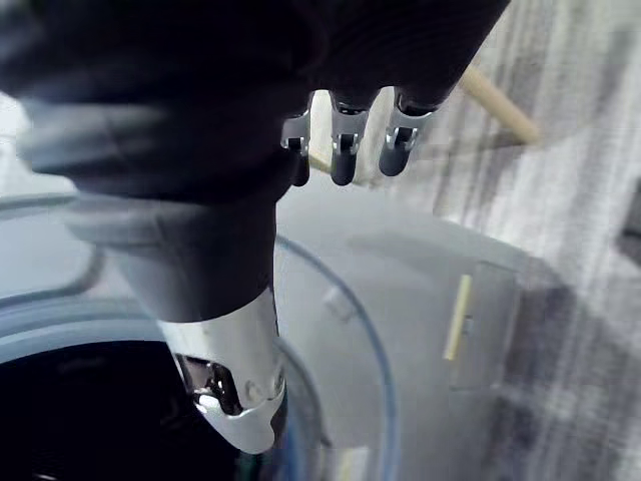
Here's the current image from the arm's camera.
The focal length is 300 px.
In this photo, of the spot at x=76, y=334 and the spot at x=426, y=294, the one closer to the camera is the spot at x=76, y=334.
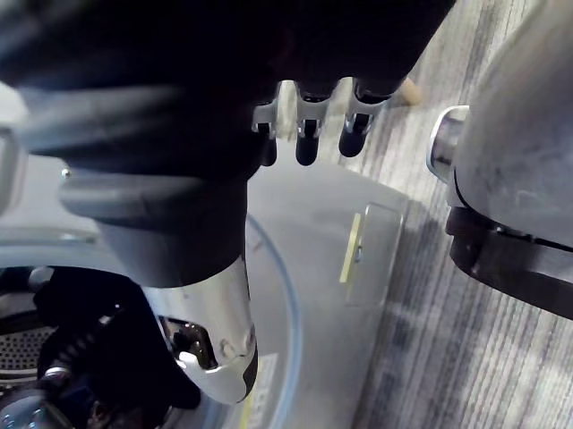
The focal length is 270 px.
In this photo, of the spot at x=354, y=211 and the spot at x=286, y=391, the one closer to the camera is the spot at x=286, y=391.
